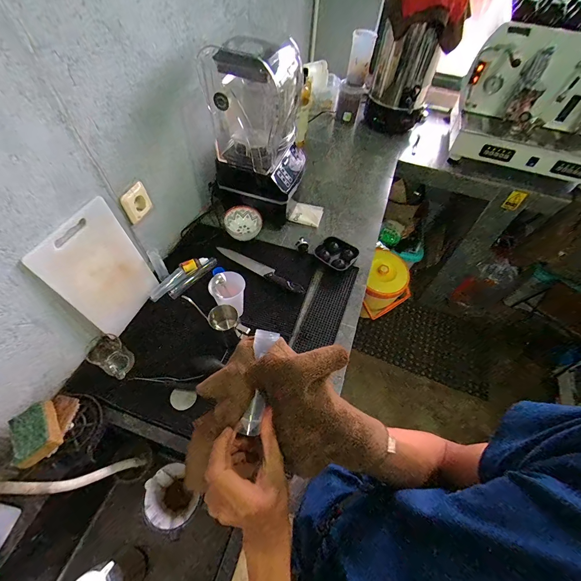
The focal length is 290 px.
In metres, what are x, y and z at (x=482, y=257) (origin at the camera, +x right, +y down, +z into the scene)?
(1.158, -0.196, 1.745)

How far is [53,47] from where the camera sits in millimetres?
454

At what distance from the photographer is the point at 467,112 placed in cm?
136.3

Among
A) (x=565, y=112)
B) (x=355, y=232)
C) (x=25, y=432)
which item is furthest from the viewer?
(x=565, y=112)

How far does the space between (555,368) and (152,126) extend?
235.5cm

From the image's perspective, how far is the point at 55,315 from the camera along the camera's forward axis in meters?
0.606

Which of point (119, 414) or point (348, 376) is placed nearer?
point (119, 414)

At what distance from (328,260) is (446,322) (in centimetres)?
152.9

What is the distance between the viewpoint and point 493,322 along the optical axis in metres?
1.888

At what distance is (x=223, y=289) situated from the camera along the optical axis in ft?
2.466

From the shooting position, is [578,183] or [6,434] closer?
[6,434]

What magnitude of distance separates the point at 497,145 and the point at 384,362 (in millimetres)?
1265

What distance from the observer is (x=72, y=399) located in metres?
0.615

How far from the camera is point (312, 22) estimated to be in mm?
1566

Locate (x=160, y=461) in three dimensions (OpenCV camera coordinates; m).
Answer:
(-0.334, 0.441, 0.748)

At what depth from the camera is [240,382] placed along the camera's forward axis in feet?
1.036

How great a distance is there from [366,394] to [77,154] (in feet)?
5.761

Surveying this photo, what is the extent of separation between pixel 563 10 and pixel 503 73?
9.15 inches

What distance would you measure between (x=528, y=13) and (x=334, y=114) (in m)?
0.820

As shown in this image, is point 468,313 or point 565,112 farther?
point 468,313

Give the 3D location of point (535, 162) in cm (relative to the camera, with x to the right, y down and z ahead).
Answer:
(107.2, -55.8, 126.8)

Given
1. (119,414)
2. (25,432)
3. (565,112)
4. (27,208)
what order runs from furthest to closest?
(565,112), (119,414), (25,432), (27,208)

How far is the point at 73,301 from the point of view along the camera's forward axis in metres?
0.609
